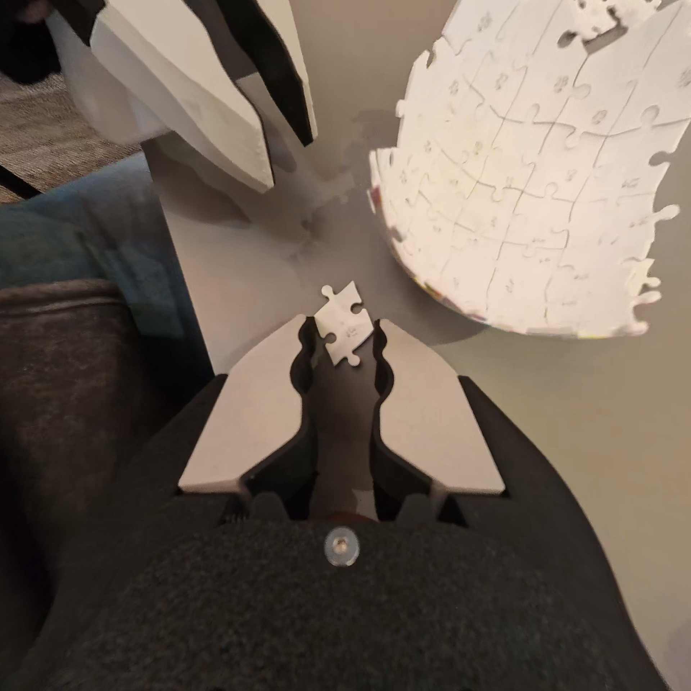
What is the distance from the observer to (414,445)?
0.07 metres

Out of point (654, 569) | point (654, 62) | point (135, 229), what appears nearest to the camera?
point (654, 62)

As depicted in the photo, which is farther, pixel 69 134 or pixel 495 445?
pixel 69 134

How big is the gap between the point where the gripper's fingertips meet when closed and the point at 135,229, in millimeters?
215

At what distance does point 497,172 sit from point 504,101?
0.092 ft

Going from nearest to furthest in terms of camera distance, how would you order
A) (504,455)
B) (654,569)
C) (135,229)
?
(504,455)
(654,569)
(135,229)

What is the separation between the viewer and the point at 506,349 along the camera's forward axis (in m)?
0.15

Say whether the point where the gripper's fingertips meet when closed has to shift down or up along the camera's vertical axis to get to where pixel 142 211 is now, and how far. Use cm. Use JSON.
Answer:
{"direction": "up", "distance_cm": 10.2}

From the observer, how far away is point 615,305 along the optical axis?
10.5 centimetres

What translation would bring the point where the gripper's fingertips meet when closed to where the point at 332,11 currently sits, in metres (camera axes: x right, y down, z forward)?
(-0.007, -0.185, 0.027)

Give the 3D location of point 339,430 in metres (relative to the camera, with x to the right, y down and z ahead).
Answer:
(-0.003, 0.041, 0.140)

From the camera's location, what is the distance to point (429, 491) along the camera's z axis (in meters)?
0.06

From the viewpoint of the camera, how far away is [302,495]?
5.28 inches

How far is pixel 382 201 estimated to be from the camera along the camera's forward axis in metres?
0.10

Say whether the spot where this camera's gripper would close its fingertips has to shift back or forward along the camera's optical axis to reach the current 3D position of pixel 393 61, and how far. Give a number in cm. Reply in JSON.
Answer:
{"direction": "forward", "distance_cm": 2.7}

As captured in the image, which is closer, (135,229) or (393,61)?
(393,61)

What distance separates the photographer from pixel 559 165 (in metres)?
0.14

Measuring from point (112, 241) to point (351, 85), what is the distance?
0.698ft

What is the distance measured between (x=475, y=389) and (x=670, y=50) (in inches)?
5.86

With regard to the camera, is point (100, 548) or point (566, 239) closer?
point (100, 548)

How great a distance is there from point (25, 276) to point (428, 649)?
29.2cm

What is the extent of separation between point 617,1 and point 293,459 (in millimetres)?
333

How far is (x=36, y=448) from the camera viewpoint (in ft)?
0.51

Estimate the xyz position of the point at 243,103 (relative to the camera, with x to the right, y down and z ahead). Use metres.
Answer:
(-0.032, -0.077, 0.092)

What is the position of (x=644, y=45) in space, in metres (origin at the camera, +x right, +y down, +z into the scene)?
(0.114, -0.115, 0.111)

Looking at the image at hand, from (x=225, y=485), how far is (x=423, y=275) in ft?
0.28

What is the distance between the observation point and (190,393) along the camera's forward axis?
232 mm
